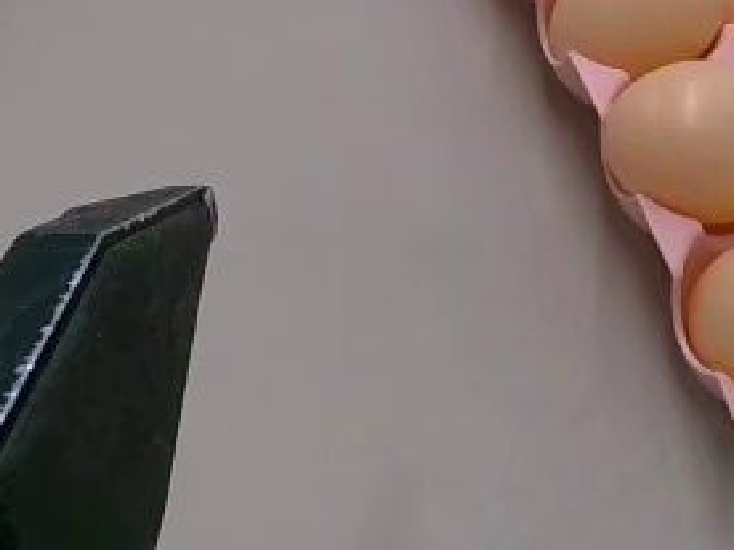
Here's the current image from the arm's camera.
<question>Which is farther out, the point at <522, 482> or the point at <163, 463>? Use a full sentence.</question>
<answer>Between the point at <522, 482> and the point at <163, 463>, the one lying at greater depth is the point at <522, 482>.</answer>
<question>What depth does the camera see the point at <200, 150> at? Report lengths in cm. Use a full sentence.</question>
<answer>The point at <200, 150> lies at roughly 27.0 centimeters from the camera.</answer>
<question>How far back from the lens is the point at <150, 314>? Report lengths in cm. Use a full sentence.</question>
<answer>In camera coordinates, the point at <150, 314> has a depth of 8.4 centimeters.</answer>
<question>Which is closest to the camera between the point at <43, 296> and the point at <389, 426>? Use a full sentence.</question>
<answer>Comparing the point at <43, 296> and the point at <389, 426>, the smaller distance from the camera belongs to the point at <43, 296>.</answer>
